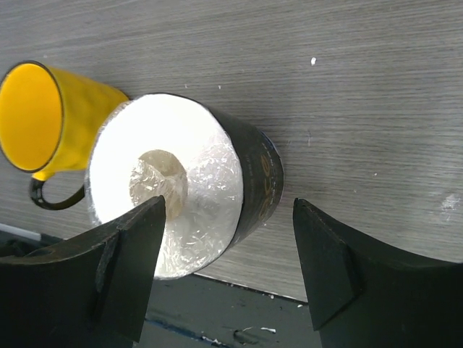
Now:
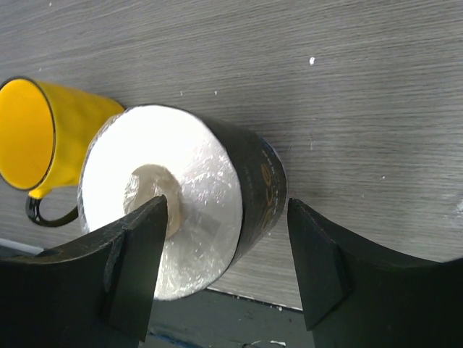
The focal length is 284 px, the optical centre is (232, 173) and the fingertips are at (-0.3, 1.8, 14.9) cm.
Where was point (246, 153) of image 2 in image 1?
[248, 143]
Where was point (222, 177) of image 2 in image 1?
[225, 163]
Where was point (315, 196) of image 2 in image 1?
[310, 190]
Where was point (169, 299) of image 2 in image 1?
[170, 277]
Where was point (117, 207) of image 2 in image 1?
[123, 189]
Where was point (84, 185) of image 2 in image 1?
[91, 167]
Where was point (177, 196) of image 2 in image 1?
[181, 180]
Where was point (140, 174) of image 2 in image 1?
[146, 159]
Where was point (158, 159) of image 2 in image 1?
[164, 146]
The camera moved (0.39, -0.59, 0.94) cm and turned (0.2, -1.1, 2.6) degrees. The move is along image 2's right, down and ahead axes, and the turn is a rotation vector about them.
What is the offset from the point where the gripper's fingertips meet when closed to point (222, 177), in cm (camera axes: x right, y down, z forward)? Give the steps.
In image 1: (225, 163)
Lens distortion: small
Corrected for the turn = (225, 163) rotated by (-0.2, 1.1, -2.6) degrees = (230, 164)
Disparity in y = 164 - 177 = -13 px
Pixels from centre = 164 - 173 = -9 px
Depth = (focal length · move down - pixels from centre · move ahead) / disparity = (284 · (-0.59) - (-9) · 0.94) / (-13) = (-167.56 - (-8.46)) / (-13) = -159.1 / (-13) = 12.2 cm
Right of the camera = (x - centre x) · depth / focal length = (222 - 232) · 12.2 / 284 = -0.4 cm
Down from the camera = (y - centre y) · depth / focal length = (177 - 173) · 12.2 / 284 = 0.2 cm
Offset = (right, down, depth) - fingertips = (-0.4, 0.2, 12.2) - (-0.3, 1.8, 14.9) = (-0.1, -1.6, -2.7) cm
Between the fingers? no
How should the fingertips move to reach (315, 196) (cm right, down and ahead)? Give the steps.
In image 1: (310, 190)
Lens distortion: small
Corrected for the turn = (310, 190) rotated by (-0.2, 1.1, -2.6) degrees = (317, 187)
Disparity in y = 187 - 196 = -9 px, too small to triangulate
Depth ≈ 21.2 cm
Right of the camera = (x - centre x) · depth / focal length = (315 - 232) · 21.2 / 284 = 6.2 cm
Down from the camera = (y - centre y) · depth / focal length = (196 - 173) · 21.2 / 284 = 1.7 cm
Offset = (right, down, depth) - fingertips = (6.2, 1.7, 21.2) - (-0.3, 1.8, 14.9) = (6.5, -0.1, 6.3) cm
Between the fingers? no
